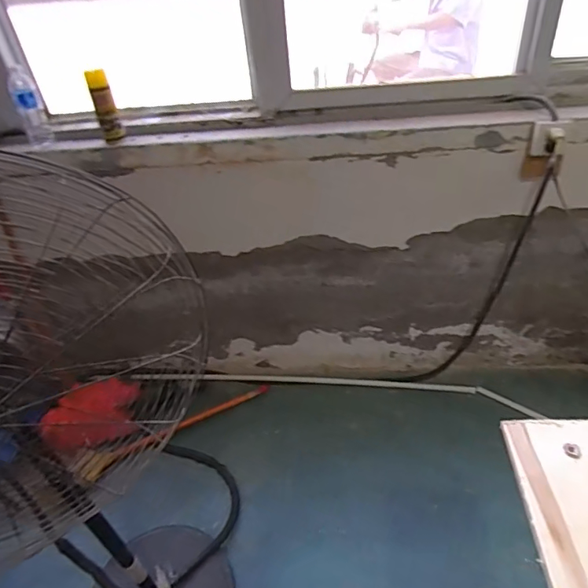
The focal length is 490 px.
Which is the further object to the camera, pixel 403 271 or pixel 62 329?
pixel 403 271

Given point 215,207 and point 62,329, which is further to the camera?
point 215,207

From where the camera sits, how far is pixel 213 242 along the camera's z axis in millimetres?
1557

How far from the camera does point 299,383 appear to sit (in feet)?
6.302

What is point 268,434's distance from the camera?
176.6cm

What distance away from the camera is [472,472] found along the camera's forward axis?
5.139 feet

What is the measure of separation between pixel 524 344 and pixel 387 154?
941 millimetres

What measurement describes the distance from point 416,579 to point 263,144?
1.311 m

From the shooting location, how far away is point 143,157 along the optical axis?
1356 millimetres

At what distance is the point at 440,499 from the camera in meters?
1.541

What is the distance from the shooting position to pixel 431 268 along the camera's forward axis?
1608 millimetres

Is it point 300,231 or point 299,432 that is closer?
point 300,231

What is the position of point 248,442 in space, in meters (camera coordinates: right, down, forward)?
(-0.166, 0.536, 1.746)

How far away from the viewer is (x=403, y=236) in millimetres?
1518

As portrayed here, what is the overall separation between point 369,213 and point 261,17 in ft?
1.978

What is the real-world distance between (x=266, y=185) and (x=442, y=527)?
116.4cm

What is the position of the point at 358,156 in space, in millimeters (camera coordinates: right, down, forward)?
(177, -379, 1340)

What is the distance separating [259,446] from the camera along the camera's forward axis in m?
1.740

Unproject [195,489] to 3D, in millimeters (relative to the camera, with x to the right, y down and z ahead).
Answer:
(-336, 665, 1651)

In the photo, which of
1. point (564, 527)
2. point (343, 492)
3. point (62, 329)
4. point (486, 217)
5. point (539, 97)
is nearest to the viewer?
point (564, 527)

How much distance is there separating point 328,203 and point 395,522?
1011 millimetres

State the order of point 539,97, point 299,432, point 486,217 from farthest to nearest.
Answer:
point 299,432
point 486,217
point 539,97

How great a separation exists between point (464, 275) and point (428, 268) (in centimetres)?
12.9
